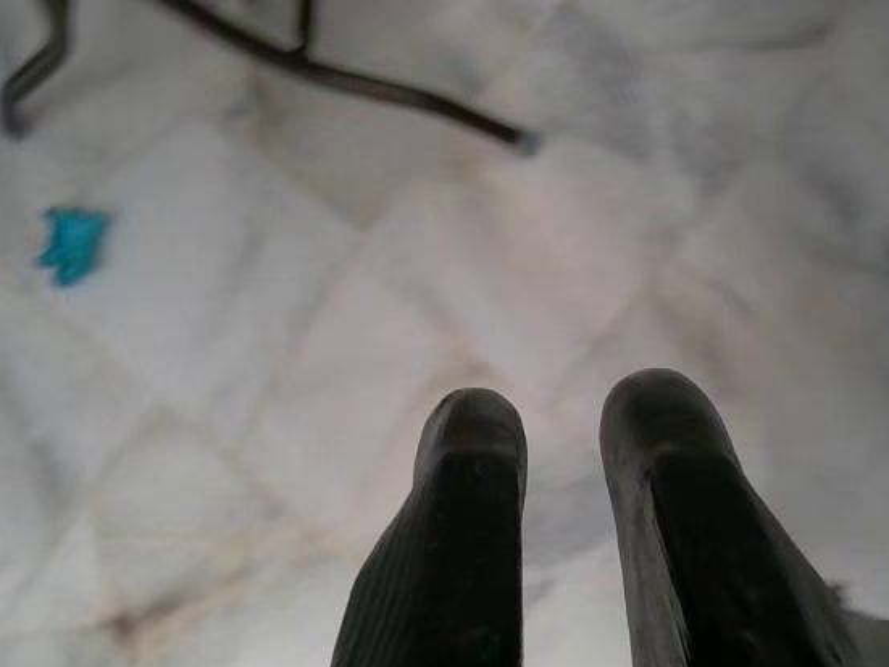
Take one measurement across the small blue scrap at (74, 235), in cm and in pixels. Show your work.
True span ~ 9.9 cm
Edge pixels: (67, 286), (78, 209)
Apparent span = sqrt((78 - 67)**2 + (286 - 209)**2) = 78 px
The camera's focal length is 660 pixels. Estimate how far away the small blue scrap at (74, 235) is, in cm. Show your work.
Distance from the camera = focal length * true span / apparent span = 660 * 9.9 / 78 = 83.8 cm
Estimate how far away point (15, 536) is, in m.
0.81
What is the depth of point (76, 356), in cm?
82.7
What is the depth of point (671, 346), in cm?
67.9
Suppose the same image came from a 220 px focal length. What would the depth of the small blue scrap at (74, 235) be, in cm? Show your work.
Distance from the camera = focal length * true span / apparent span = 220 * 9.9 / 78 = 27.9 cm
